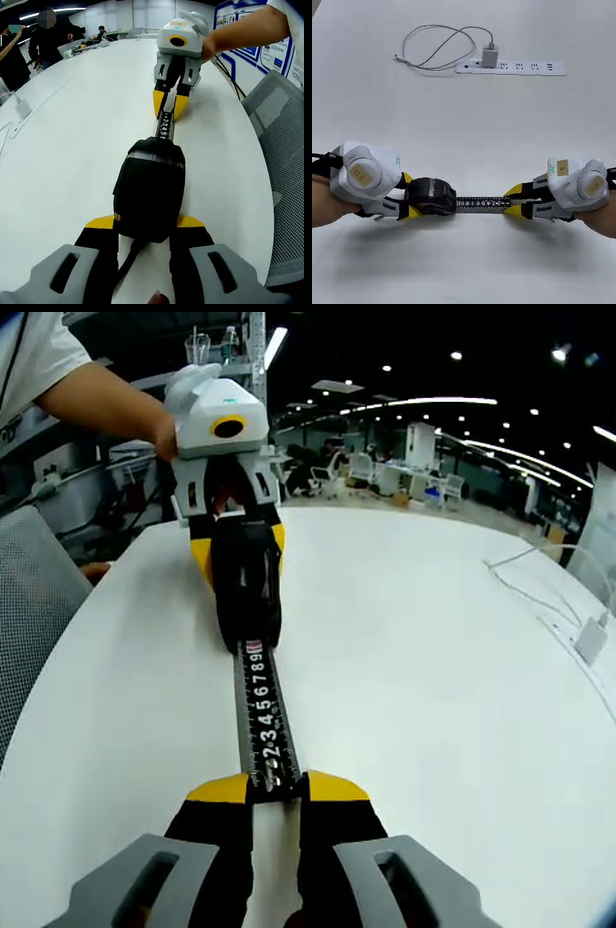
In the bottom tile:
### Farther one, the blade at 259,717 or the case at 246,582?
The case.

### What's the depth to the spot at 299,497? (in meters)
3.498 m.

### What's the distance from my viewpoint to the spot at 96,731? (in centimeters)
11.7 cm.

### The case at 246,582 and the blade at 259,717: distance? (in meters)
0.080 m.

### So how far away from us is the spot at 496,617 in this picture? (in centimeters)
25.9 cm.

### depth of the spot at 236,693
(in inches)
5.9 in.

